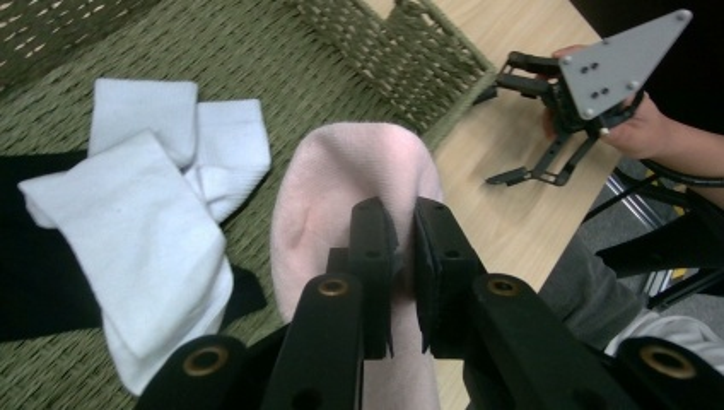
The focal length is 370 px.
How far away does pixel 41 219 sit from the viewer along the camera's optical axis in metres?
0.236

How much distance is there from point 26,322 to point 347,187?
0.241 meters

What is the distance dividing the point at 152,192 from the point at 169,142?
0.042 metres

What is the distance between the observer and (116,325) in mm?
221

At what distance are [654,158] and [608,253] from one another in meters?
0.312

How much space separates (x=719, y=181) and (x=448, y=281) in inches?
18.79

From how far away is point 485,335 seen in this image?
6.5 cm

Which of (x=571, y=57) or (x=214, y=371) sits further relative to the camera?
(x=571, y=57)

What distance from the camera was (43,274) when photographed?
0.748 feet

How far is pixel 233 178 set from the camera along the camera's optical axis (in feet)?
0.903

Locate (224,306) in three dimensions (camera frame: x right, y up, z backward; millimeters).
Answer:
(-94, -69, -253)

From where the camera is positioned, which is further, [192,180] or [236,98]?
[236,98]

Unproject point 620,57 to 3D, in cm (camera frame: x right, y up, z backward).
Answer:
(19.3, 11.1, -27.4)

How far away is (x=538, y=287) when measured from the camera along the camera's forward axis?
0.376m

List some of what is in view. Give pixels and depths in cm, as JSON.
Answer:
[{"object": "black cloth", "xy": [33, 257], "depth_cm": 22.6}, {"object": "pink sock", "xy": [342, 197], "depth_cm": 13.0}]

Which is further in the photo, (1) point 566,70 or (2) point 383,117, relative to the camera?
(2) point 383,117

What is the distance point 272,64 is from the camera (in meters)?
0.328

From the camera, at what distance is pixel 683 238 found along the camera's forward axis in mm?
506
